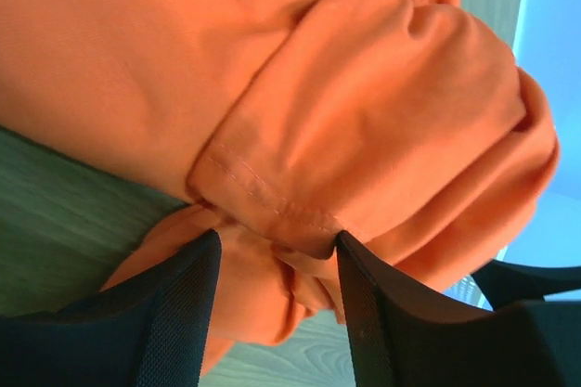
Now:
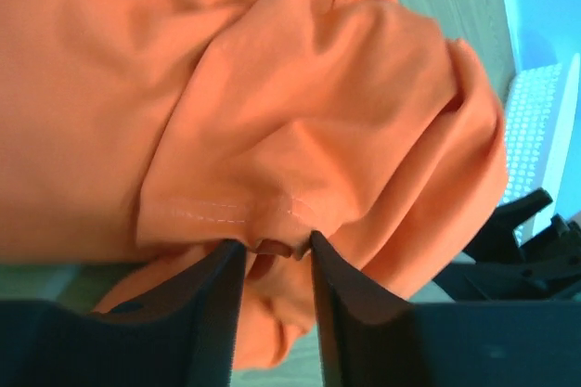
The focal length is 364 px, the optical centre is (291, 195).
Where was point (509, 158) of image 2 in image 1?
hidden
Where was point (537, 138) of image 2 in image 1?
hidden
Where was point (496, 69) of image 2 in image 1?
hidden
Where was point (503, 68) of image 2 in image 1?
hidden
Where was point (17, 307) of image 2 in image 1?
on the gripper
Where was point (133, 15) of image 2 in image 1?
out of view
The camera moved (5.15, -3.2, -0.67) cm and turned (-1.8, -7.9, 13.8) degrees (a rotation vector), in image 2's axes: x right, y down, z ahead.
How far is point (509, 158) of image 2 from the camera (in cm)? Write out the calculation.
In image 1: hidden, so can't triangulate
Depth by eye ≈ 56.5 cm
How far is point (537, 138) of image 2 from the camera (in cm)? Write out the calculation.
In image 1: hidden, so can't triangulate
Depth by eye ≈ 54.6 cm
